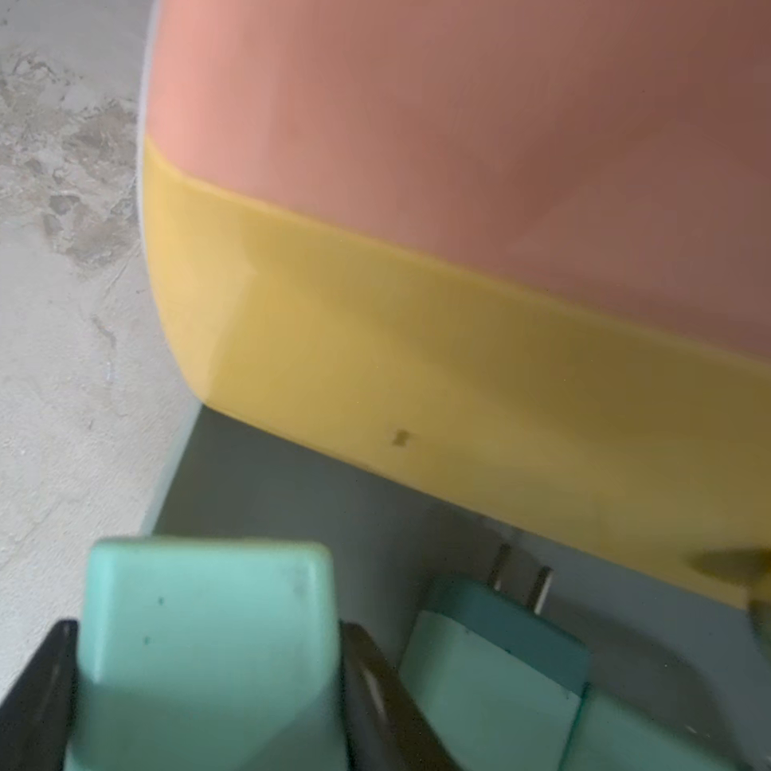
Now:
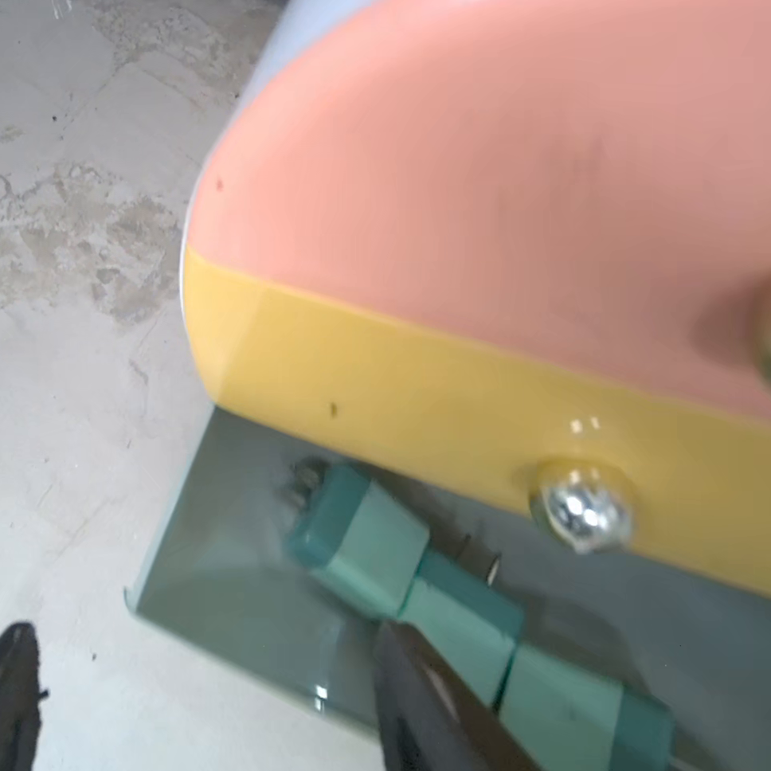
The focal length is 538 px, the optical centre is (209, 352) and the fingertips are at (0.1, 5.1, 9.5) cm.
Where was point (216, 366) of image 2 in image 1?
[199, 352]
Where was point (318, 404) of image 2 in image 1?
[376, 428]
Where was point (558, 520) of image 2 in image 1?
out of view
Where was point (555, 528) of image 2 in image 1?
out of view
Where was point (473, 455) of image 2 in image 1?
[648, 525]
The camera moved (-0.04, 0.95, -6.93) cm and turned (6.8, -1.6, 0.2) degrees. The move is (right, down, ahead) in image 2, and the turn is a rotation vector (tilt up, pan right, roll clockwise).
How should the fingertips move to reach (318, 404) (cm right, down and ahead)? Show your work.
Same point in image 1: (376, 428)
Lens distortion: small
Corrected for the turn = (376, 428) rotated by (-6.8, 1.6, -0.2) degrees = (397, 495)
Shift in y = 495 - 404 = 91 px
Pixels from centre = 495 - 352 = 143 px
Depth = (focal length · move down - pixels from centre · move ahead) / shift = (538 · 0.95 - 143 · (-6.93)) / 91 = (511.1 - (-990.99)) / 91 = 1502.09 / 91 = 16.5 cm
Right of the camera = (x - centre x) · depth / focal length = (318 - 209) · 16.5 / 538 = 3.3 cm
Down from the camera = (y - centre y) · depth / focal length = (404 - 352) · 16.5 / 538 = 1.6 cm
Offset = (right, down, depth) - fingertips = (3.3, 1.6, 16.5) - (0.1, 5.1, 9.5) = (3.2, -3.5, 7.0) cm
Between the fingers? no
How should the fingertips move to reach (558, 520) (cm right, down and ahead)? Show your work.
Same point in image 1: out of view, so can't triangulate
Depth ≈ 13.6 cm
Right of the camera ≈ 8.9 cm
Down from the camera ≈ 4.0 cm
Offset = (right, down, depth) - fingertips = (8.9, 4.0, 13.6) - (0.1, 5.1, 9.5) = (8.8, -1.1, 4.1) cm
Between the fingers? no
